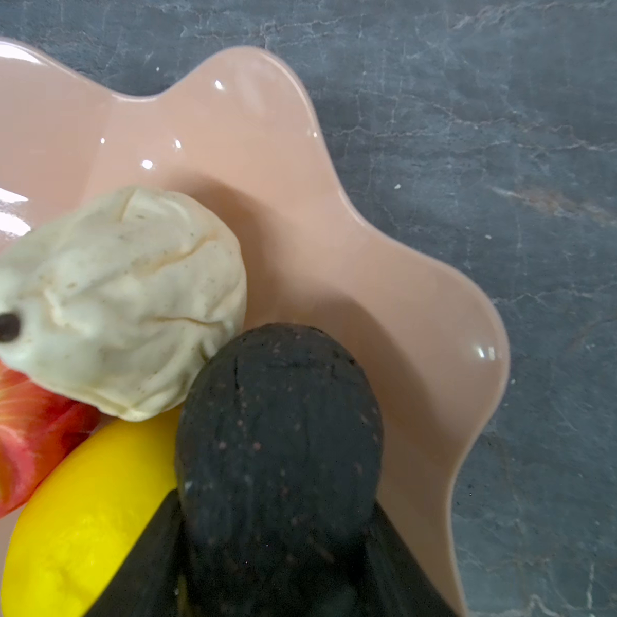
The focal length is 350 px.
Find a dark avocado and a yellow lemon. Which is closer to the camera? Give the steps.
Dark avocado: at (281, 422), depth ~ 7.4 cm
Yellow lemon: at (92, 506), depth ~ 10.0 cm
Depths: 7.4 < 10.0
Closer: dark avocado
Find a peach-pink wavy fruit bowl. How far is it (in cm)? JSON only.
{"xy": [41, 140], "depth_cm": 13.0}
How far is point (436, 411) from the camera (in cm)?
10.2
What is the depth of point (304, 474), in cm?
7.0
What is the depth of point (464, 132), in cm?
16.7
